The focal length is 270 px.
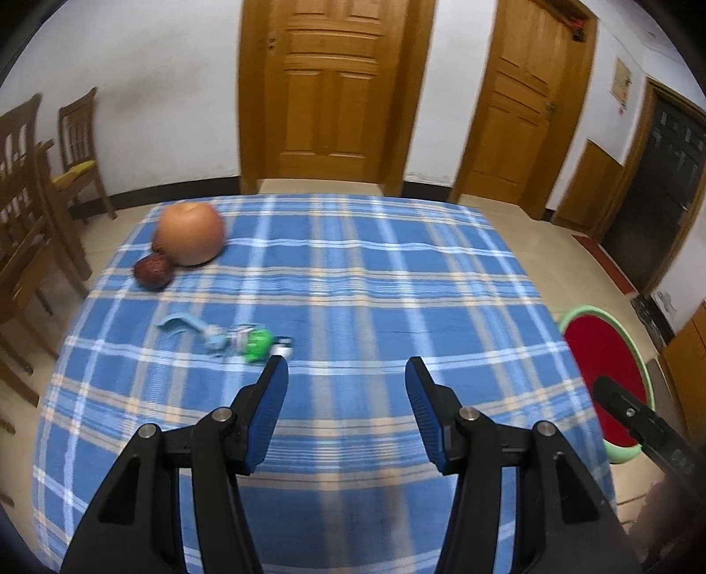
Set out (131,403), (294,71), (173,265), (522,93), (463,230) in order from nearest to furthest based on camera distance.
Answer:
(131,403), (173,265), (463,230), (294,71), (522,93)

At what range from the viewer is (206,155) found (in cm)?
124.8

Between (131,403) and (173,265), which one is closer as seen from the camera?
(131,403)

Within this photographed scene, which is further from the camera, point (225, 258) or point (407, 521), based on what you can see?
point (225, 258)

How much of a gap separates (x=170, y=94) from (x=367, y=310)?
1597mm

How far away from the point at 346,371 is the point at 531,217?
2.389m

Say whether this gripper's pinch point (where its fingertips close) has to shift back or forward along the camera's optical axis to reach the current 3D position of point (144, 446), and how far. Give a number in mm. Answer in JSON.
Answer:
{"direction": "back", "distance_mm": 78}

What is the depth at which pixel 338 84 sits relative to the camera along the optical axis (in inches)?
49.17

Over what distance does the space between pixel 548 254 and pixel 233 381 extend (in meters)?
1.967

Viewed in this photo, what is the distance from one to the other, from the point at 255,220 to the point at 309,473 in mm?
285

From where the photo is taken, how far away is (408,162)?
1.469 meters

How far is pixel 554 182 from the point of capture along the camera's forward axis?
156.7cm

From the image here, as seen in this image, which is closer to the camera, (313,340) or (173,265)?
(313,340)

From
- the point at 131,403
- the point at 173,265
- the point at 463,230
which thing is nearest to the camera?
the point at 131,403

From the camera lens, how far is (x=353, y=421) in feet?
0.555

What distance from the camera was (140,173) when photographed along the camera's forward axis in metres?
1.191

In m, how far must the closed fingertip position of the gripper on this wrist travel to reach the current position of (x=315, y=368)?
0.072

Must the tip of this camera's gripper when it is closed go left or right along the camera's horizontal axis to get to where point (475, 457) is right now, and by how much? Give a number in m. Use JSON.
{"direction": "right", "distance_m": 0.034}

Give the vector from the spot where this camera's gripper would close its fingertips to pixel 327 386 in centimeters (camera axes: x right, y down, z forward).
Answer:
(-1.6, 3.2, 5.6)

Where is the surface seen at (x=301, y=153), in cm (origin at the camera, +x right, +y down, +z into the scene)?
(-30.8, -88.3, 155.2)

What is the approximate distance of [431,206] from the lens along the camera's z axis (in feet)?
1.278

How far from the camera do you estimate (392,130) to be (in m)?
1.413

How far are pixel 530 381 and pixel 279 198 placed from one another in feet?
1.246

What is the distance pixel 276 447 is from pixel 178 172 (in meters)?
1.703

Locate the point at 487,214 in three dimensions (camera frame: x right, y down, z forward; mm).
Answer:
(983, -552, 1705)

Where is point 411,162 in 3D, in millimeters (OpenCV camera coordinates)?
(365, -774, 1466)

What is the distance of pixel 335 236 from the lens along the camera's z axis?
1.014ft
